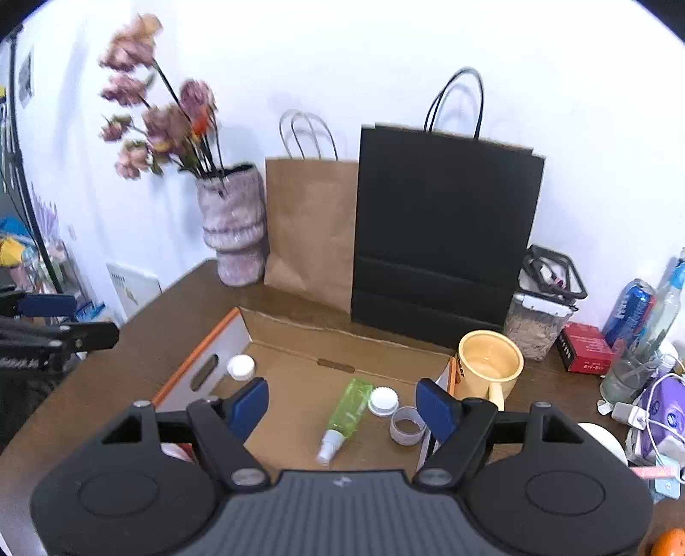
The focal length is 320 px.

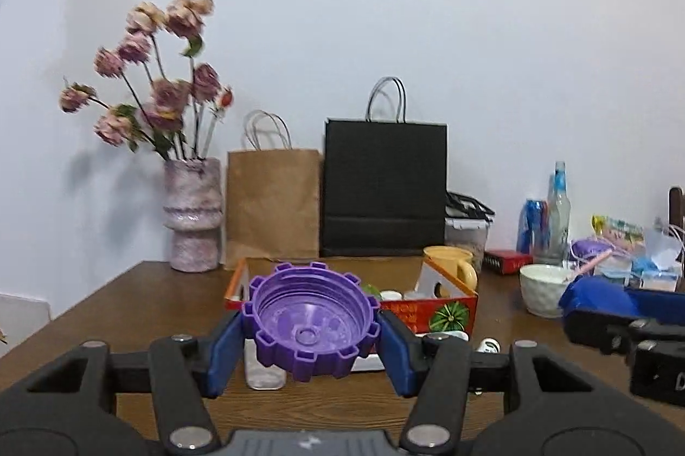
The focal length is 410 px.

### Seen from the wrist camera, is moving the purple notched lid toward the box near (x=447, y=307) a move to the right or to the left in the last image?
Right.

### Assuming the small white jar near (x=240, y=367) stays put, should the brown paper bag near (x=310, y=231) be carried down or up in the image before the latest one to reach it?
Down.

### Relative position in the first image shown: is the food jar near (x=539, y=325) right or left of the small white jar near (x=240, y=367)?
Right.

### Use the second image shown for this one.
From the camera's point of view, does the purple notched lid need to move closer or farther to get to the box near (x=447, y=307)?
Farther.

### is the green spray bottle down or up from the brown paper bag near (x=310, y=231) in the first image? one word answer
Down.

